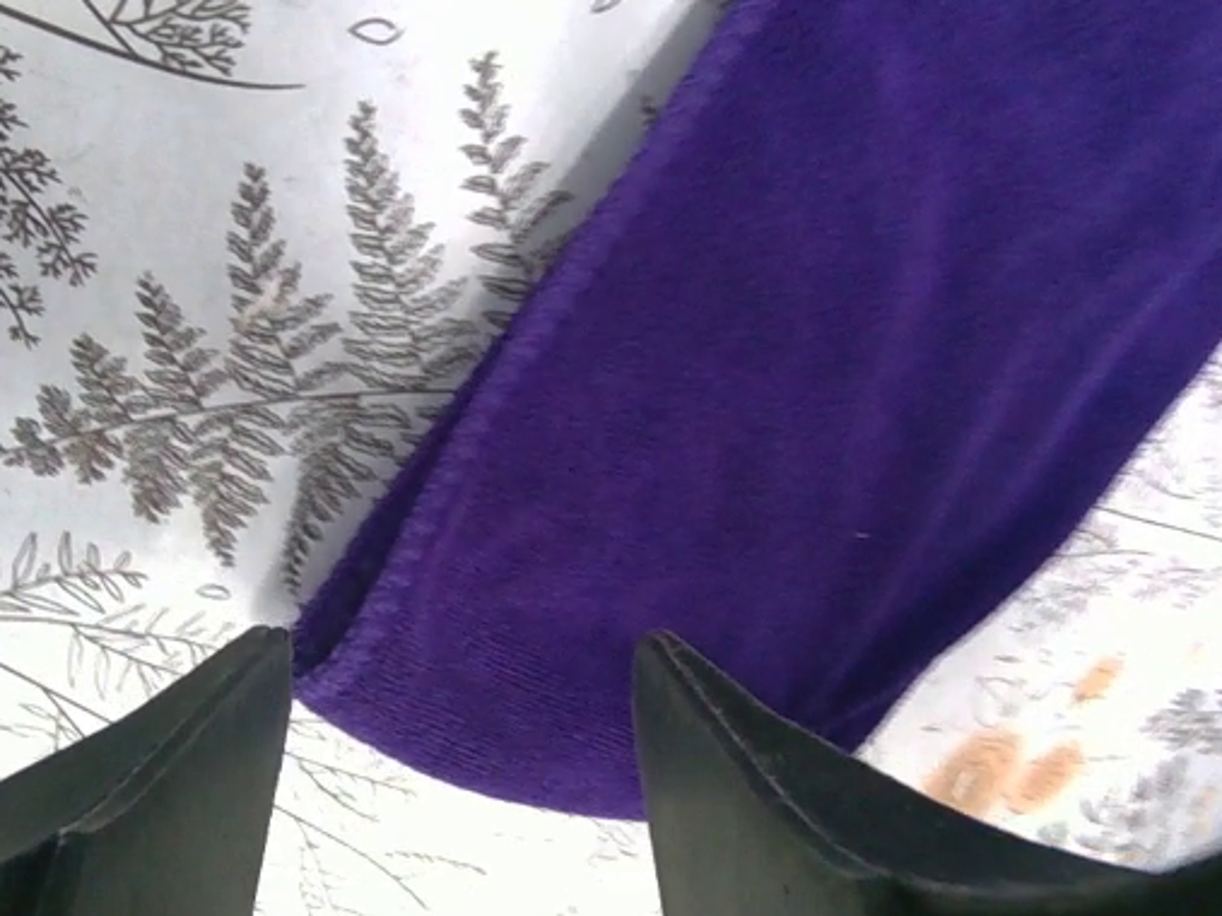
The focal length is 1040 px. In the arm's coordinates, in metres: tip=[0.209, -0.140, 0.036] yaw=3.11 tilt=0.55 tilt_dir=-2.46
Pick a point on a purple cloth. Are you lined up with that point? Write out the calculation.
Purple cloth: pixel (1015, 131)
Where the gripper would land: (387, 554)
Error right in the picture ≈ 0.125 m
Error up in the picture ≈ 0.059 m
Picture right, in the arm's axes = (cos(yaw), sin(yaw)) = (cos(3.11), sin(3.11)) = (-1.000, 0.032)
Picture up, in the arm's axes = (-sin(yaw), cos(yaw)) = (-0.032, -1.000)
Move = error right * picture right + error up * picture up = 0.125 * (-1.000, 0.032) + 0.059 * (-0.032, -1.000) = (-0.127, -0.055) m
Goal = tip + move = (0.209, -0.140) + (-0.127, -0.055) = (0.082, -0.195) m
Distance to move = sqrt((-0.127)^2 + (-0.055)^2) = 0.138 m
Lined up (within 0.02 m)? 0.138 >= 0.02, so no
